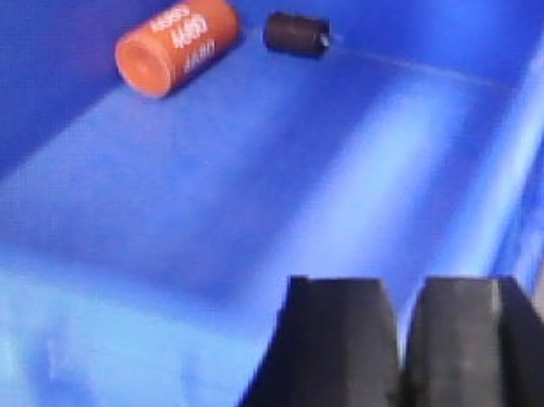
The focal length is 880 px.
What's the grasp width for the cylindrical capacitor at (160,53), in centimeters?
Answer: Approx. 4.6 centimeters.
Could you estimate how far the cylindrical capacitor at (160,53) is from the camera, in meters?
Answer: Approx. 0.576 meters.
